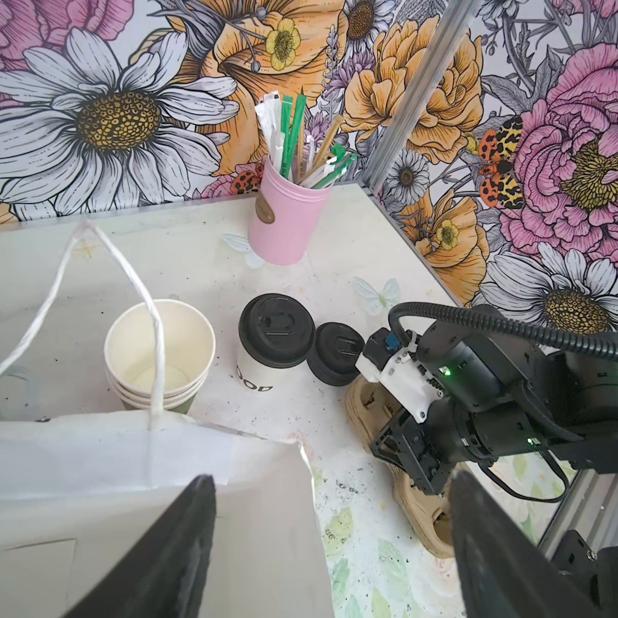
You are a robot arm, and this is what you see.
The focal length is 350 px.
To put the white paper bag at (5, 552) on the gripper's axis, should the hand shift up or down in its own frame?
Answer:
down
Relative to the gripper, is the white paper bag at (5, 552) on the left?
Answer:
yes
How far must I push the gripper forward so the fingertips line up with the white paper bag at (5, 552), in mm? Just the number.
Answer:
117
